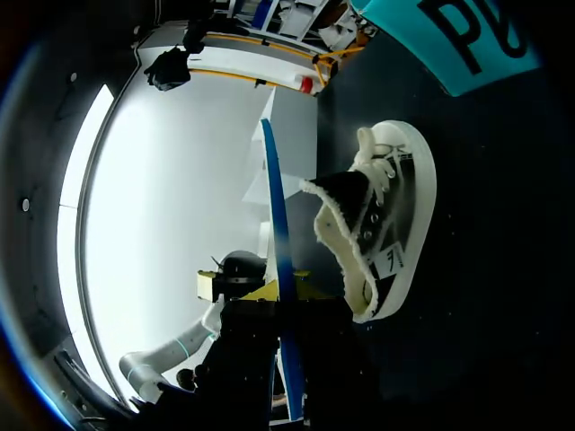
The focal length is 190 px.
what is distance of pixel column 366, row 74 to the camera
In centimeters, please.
29.8 centimeters
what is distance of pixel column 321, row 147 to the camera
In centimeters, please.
46.7 centimeters
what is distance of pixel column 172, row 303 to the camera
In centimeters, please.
137.4 centimeters
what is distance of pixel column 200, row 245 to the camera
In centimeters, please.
151.2 centimeters
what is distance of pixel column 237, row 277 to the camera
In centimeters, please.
22.9 centimeters
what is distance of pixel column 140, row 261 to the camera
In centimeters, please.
130.4 centimeters
